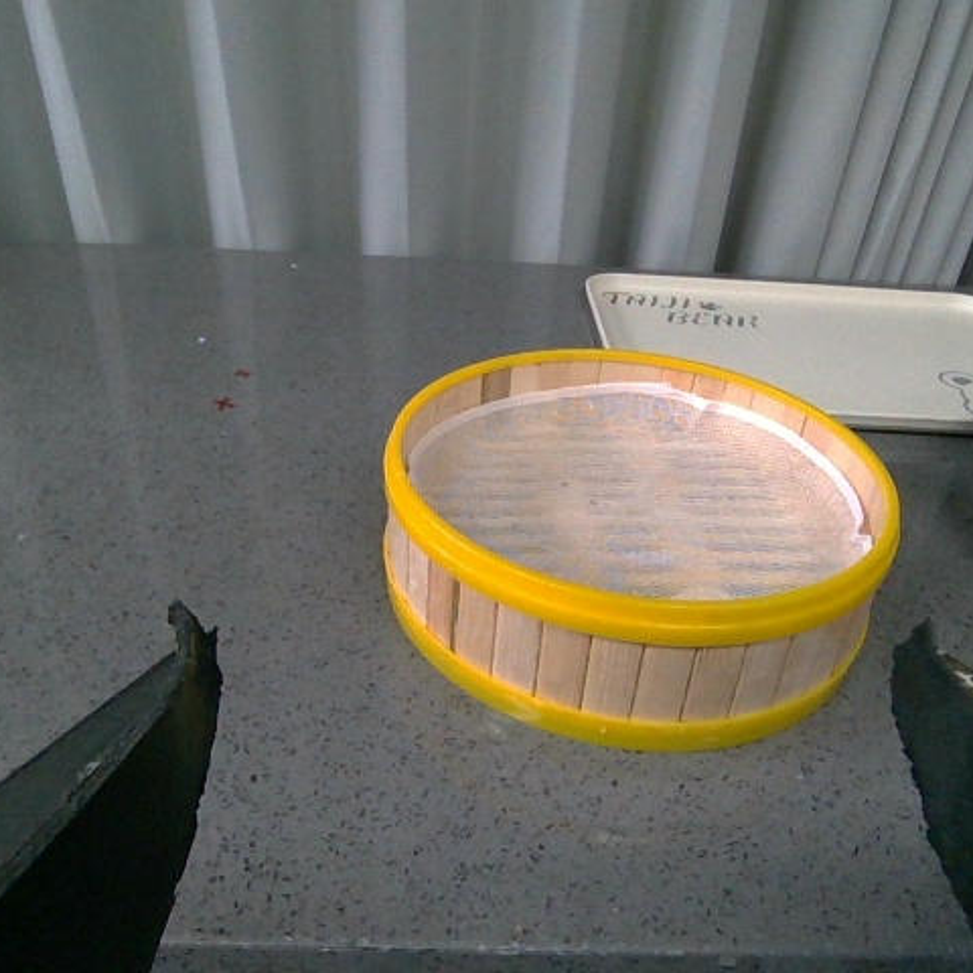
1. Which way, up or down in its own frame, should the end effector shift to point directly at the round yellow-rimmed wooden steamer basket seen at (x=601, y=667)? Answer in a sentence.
Shift down.
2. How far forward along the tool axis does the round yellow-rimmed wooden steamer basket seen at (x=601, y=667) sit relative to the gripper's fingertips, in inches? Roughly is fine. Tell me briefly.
Roughly 5 inches.
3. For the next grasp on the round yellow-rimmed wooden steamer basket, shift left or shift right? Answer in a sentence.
For the round yellow-rimmed wooden steamer basket, it's right.
